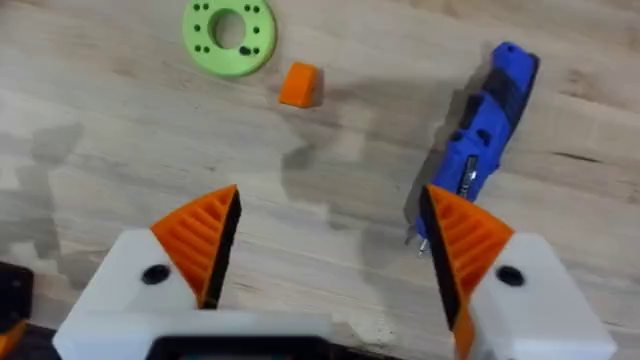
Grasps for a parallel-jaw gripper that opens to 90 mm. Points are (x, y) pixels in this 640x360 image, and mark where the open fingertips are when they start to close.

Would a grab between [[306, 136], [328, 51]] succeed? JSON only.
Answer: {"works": false, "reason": "slips"}

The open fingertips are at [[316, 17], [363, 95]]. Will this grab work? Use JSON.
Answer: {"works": false, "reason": "misses"}

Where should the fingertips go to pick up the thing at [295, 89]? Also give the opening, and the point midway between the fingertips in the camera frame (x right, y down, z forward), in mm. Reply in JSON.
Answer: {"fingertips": [[275, 78], [322, 89]], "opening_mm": 42, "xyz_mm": [-22, -80, 323]}

